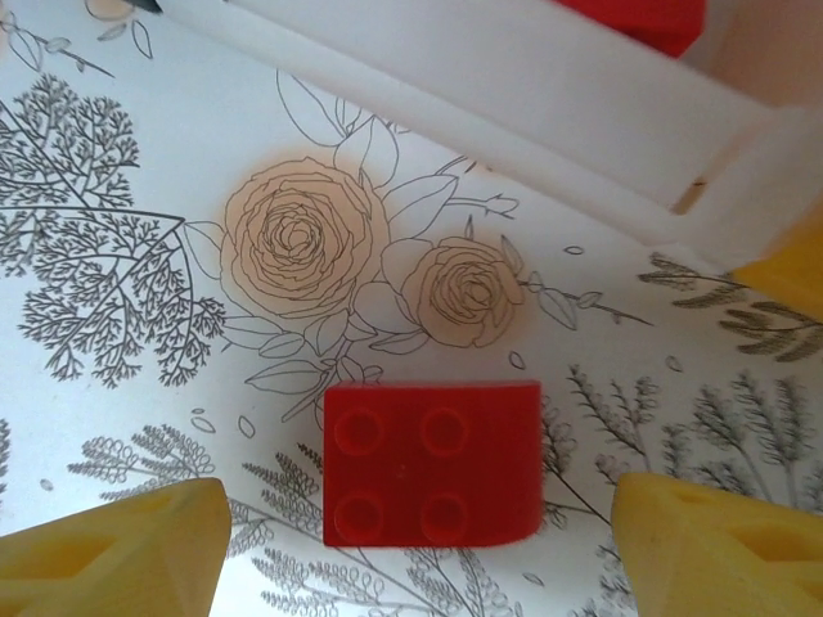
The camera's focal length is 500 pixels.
Input: How far away does the white container seen at (x=696, y=151) sit from the point where this was shot (inches)?
Output: About 3.2in.
Input: How long is the red lego seen at (x=432, y=463), measured along its longest visible side (inches)?
Output: About 1.8in.
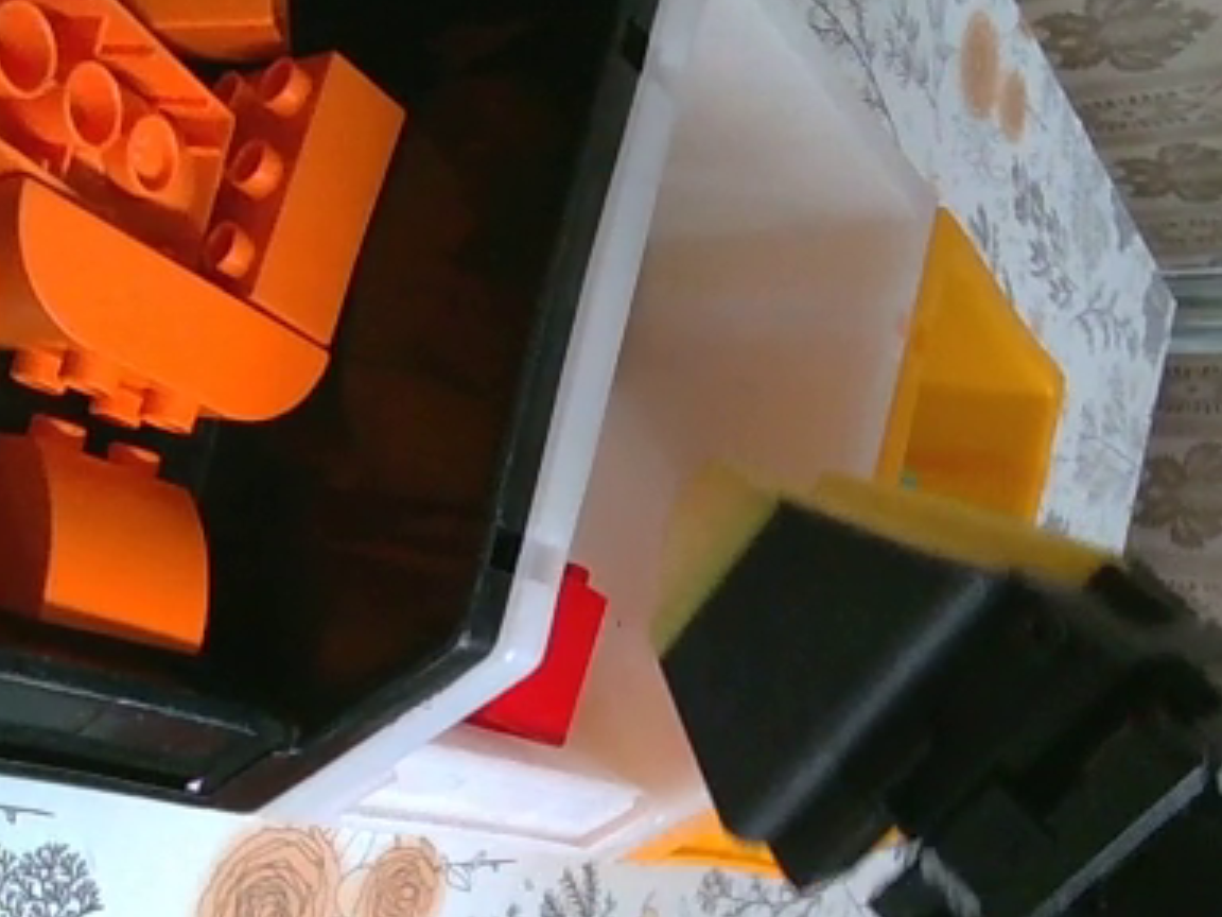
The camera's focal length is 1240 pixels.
Input: How far away does the orange lego seen at (x=319, y=128) sit from the point where this was shot (inches)?
Output: About 8.5in.
Input: How long is the orange lego seen at (x=319, y=128), measured along its longest visible side (inches)?
Output: About 1.8in.
